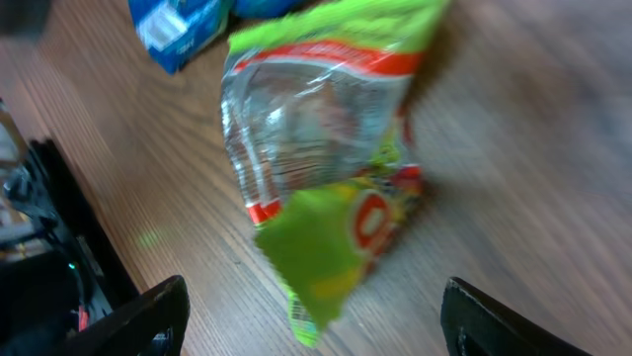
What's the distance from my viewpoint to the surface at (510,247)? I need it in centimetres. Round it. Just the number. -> 14
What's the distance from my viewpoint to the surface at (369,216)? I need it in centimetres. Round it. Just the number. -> 13
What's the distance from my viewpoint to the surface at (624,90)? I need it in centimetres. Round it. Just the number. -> 12
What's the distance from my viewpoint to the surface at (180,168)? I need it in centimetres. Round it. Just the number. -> 25
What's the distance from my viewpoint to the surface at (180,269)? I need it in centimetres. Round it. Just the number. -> 28
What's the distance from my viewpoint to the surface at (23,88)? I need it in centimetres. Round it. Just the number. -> 38
